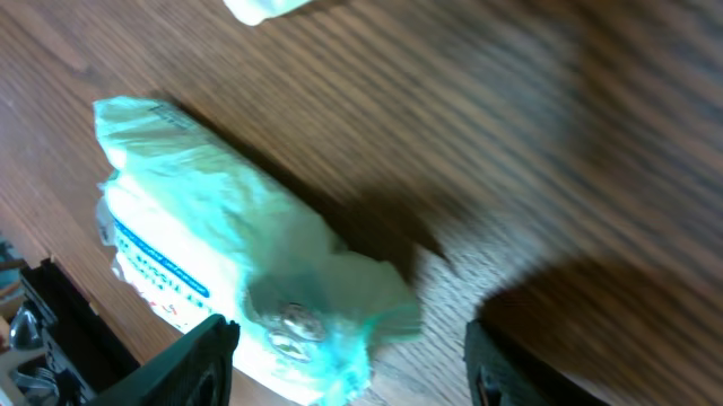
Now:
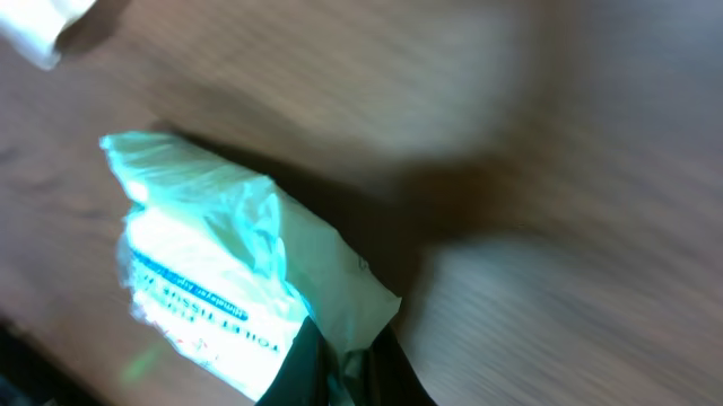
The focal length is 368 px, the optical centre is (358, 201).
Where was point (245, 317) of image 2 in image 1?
moved
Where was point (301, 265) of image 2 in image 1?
moved
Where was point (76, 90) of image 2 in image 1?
[295, 58]
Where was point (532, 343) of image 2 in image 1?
out of view
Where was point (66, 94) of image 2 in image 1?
[274, 61]
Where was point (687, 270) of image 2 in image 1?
out of view
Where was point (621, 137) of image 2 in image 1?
out of view
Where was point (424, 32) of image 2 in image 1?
out of view
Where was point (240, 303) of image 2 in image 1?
moved
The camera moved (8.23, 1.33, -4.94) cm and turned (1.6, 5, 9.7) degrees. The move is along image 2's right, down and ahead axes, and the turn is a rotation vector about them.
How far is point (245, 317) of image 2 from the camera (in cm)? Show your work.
Same point in image 1: it moved, so can't triangulate
Depth by eye ≈ 9.9 cm
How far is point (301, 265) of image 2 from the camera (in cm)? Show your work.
Same point in image 1: it moved, so can't triangulate
Depth by eye ≈ 7.9 cm
